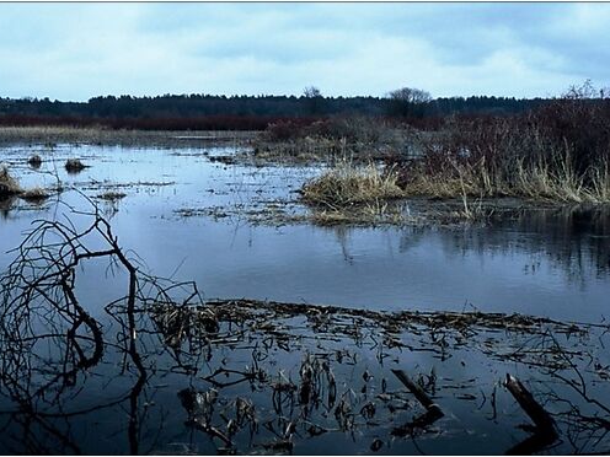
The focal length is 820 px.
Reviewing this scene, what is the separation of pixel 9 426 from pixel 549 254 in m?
8.00

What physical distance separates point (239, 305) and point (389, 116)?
46.4 metres

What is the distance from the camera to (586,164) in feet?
62.4

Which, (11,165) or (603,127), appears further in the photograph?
(11,165)

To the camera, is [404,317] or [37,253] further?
[37,253]

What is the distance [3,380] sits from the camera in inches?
255

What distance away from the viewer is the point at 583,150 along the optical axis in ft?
62.1

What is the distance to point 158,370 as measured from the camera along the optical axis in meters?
6.73

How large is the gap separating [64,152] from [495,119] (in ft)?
74.1

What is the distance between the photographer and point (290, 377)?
6413 millimetres

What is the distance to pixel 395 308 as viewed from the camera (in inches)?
327

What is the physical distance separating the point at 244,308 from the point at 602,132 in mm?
13154

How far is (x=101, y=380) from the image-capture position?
6538mm

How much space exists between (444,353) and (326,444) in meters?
1.98

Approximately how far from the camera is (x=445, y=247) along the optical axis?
1204 cm

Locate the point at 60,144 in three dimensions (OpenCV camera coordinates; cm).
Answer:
(-1401, -483, 4679)

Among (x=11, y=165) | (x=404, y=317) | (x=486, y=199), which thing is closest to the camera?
(x=404, y=317)

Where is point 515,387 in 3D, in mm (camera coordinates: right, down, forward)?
(1387, 1047, 5394)

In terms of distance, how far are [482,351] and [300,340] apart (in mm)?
1584

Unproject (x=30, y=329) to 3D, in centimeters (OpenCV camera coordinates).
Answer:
(-245, 91, 728)

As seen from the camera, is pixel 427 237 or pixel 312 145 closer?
pixel 427 237

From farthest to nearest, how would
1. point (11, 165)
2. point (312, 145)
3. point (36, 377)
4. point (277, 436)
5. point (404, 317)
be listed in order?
1. point (312, 145)
2. point (11, 165)
3. point (404, 317)
4. point (36, 377)
5. point (277, 436)

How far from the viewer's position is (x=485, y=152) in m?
18.8
